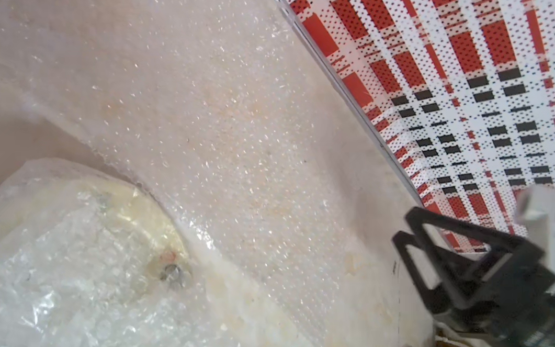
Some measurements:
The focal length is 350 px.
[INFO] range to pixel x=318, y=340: 0.396 m
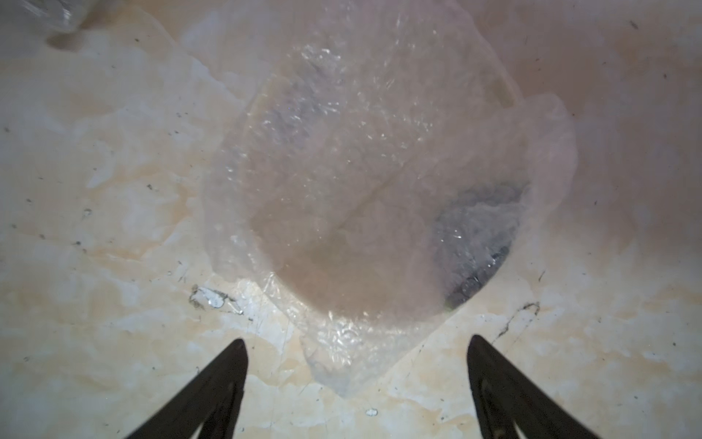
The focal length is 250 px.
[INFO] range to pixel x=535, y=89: 0.151 m
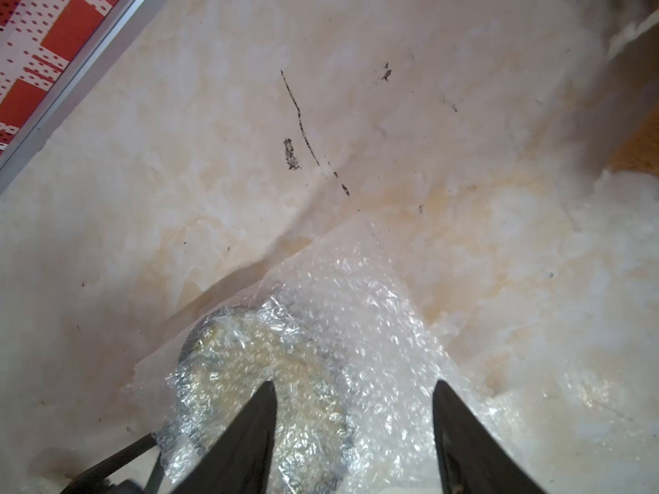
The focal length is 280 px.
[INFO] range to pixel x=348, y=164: 0.188 m
